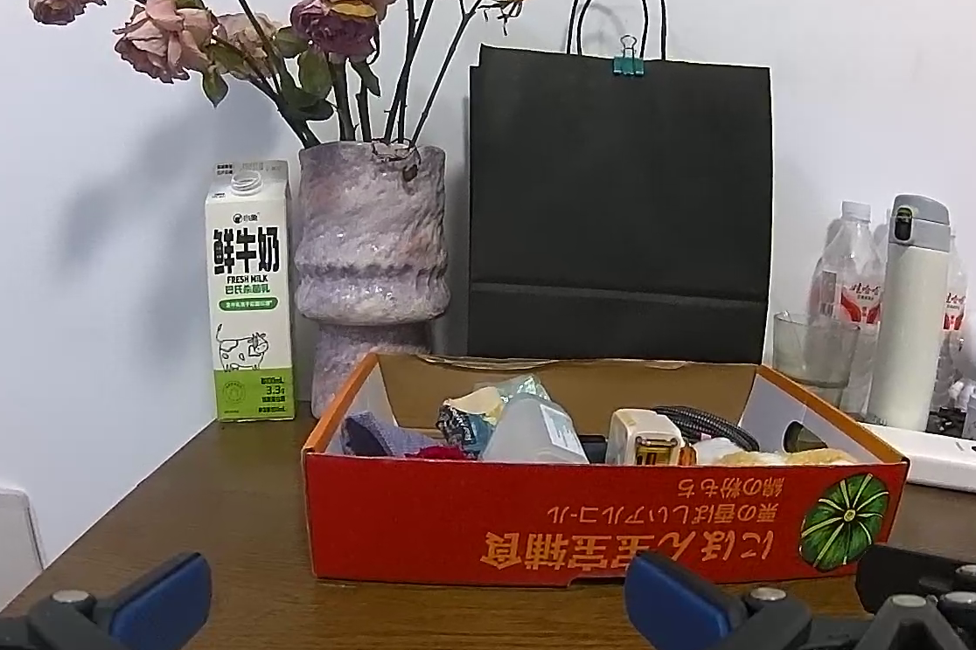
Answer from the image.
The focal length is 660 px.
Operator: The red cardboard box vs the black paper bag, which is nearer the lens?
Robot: the red cardboard box
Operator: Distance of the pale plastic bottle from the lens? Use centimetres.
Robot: 35.4 cm
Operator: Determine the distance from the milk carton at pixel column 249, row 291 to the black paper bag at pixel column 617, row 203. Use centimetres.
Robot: 32.1 cm
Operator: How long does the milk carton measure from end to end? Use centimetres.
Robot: 23.5 cm
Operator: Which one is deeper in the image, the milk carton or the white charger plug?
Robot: the milk carton
